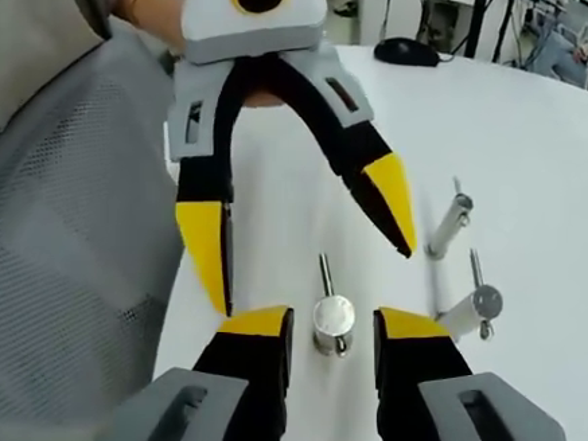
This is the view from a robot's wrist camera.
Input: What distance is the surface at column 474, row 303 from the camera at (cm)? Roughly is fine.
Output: 11cm.
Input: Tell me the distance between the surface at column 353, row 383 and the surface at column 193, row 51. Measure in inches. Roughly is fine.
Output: 8in.
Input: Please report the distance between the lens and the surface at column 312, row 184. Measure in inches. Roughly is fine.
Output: 10in.
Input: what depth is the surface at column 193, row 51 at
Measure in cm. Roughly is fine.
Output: 12cm.
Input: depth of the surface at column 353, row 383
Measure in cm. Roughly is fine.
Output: 16cm.
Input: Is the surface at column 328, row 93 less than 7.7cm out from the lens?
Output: No.
